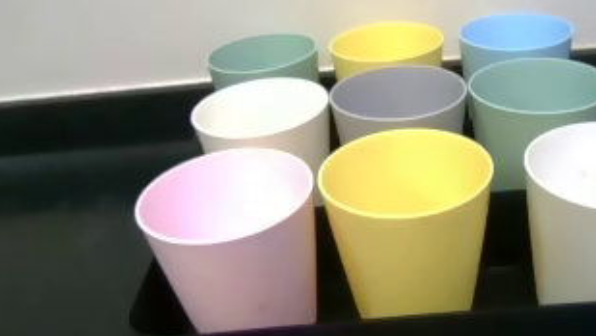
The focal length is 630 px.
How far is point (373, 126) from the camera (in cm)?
32.3
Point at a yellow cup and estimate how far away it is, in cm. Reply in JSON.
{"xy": [406, 219], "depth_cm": 23.7}
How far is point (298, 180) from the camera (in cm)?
28.2
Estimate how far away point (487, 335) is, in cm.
26.3
